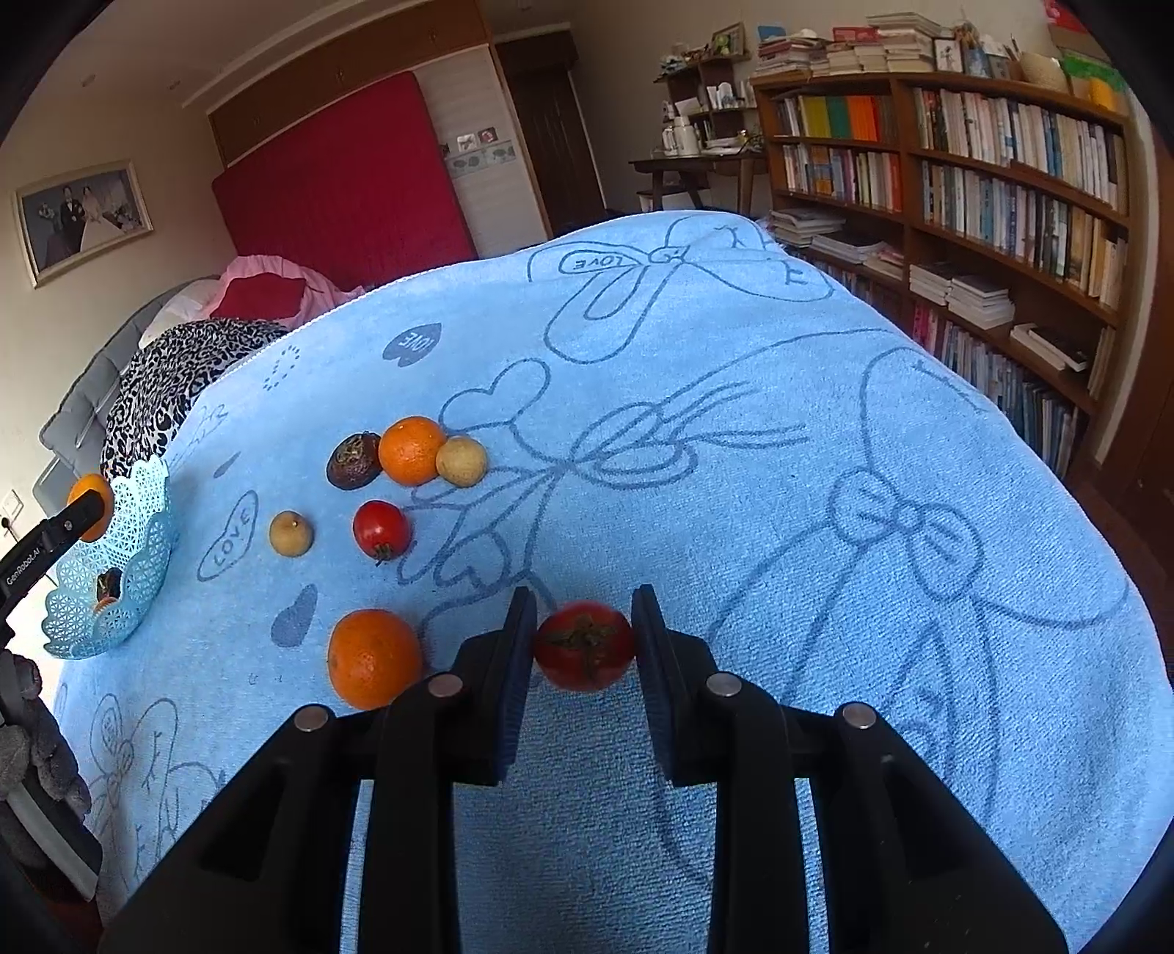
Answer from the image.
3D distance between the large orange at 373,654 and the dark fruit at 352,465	14.7 cm
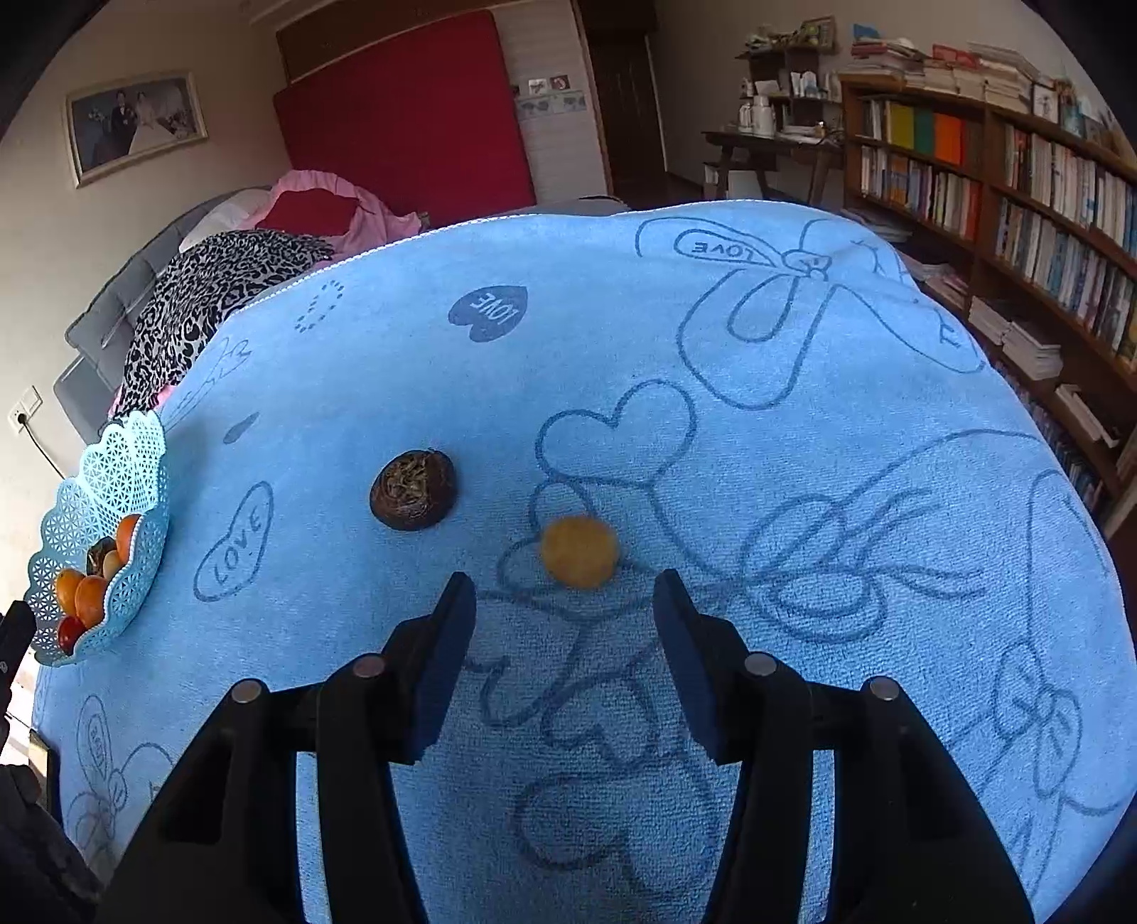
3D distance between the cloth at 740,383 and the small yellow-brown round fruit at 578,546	12.4 cm
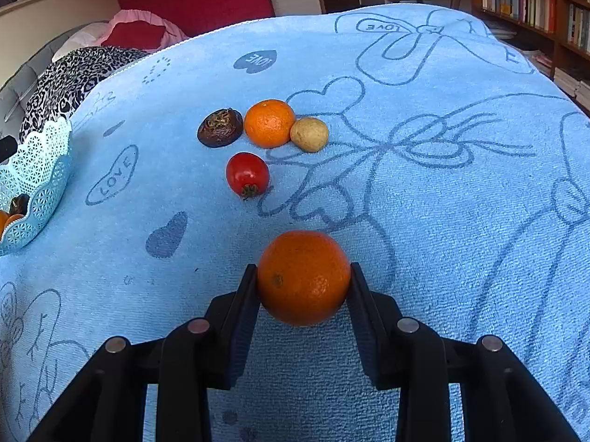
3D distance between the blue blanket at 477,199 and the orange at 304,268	11.4 cm
